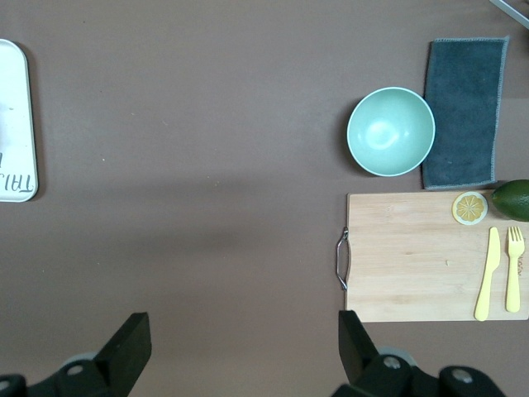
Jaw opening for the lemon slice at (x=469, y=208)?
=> I'd say 5.7 cm.
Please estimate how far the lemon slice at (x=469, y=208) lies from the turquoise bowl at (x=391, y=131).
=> approx 18.9 cm
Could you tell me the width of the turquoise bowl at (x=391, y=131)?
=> It's about 13.4 cm across.
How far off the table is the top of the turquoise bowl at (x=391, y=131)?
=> Its top is 4.6 cm up.
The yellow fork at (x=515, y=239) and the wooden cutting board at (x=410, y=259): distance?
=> ~17.9 cm
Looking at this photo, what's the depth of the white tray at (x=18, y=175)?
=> Depth: 55.3 cm.
